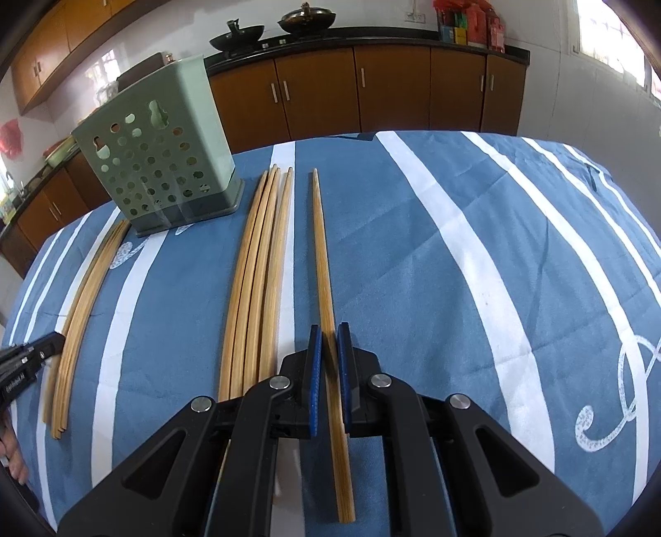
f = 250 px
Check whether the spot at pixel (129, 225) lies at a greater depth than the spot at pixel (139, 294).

yes

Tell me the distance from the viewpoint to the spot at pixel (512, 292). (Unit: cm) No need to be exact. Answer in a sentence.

The camera is 13 cm from the spot at pixel (512, 292).

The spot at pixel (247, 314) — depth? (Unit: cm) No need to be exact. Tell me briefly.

Roughly 14 cm.

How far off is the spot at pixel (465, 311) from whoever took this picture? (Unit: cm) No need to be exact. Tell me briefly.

Around 13 cm.

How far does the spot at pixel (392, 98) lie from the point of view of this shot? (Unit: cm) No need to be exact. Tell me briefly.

110 cm or so.

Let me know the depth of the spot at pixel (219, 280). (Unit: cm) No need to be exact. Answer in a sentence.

That's 17 cm.

